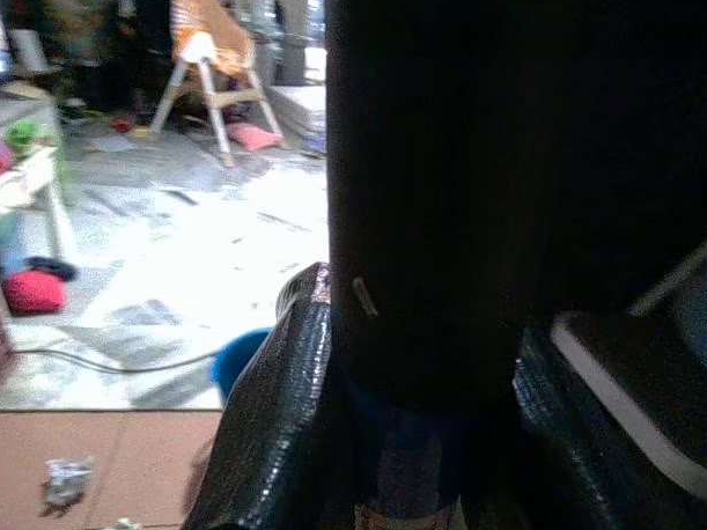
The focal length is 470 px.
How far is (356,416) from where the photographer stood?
64mm

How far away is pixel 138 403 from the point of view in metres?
1.14

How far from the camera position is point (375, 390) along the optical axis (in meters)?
0.06

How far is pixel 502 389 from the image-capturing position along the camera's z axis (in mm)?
62

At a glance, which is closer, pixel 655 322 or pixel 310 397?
pixel 310 397

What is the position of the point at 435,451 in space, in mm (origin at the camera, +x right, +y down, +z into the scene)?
(11, 25, 65)

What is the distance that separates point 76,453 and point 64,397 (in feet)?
0.59

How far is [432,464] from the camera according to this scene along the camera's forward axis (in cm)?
6.6

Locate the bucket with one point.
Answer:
(241,356)

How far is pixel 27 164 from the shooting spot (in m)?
1.30

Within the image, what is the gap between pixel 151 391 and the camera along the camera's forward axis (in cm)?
118.0

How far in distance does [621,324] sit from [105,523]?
3.436ft

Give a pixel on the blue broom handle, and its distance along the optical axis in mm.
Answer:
(402, 483), 69 mm

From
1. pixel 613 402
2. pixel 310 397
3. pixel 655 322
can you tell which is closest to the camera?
pixel 310 397

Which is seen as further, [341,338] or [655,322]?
[655,322]

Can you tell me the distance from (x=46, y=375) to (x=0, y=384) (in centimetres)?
9.4

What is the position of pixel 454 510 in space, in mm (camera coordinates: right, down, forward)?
(16, 39, 76)

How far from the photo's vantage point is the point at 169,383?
120.8 cm
